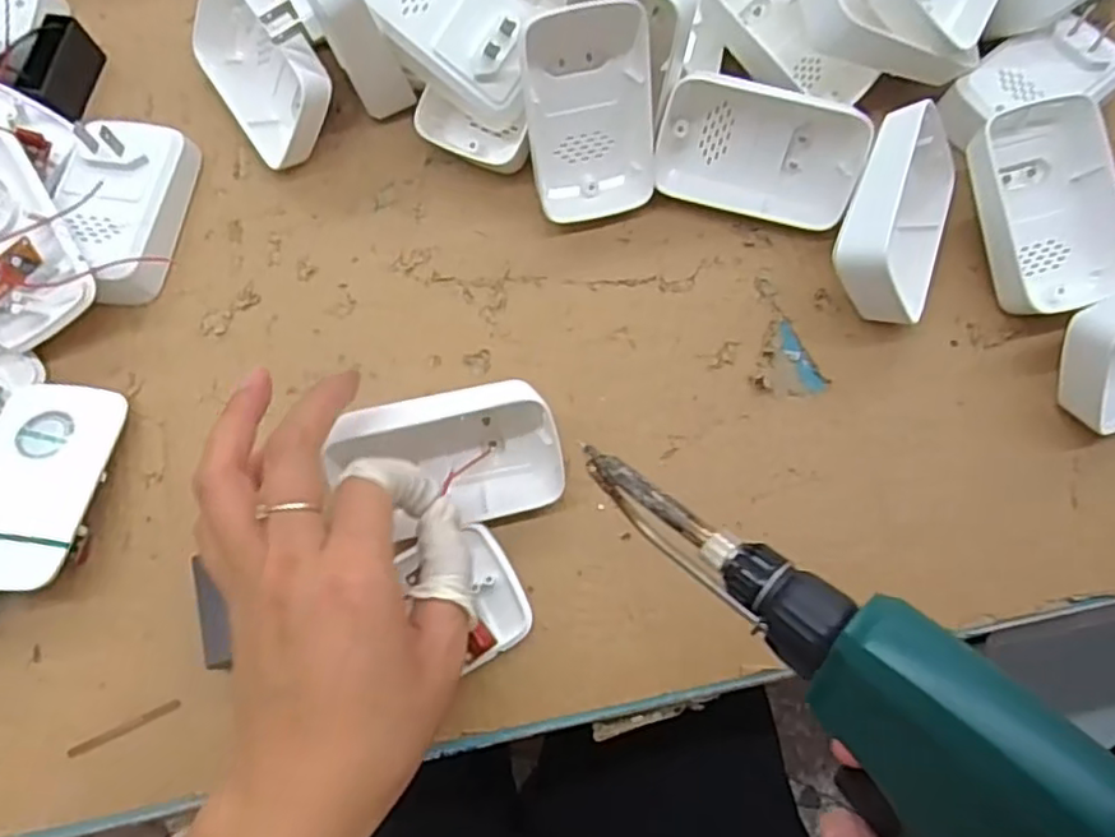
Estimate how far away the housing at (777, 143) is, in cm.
38.8
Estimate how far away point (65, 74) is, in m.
0.409
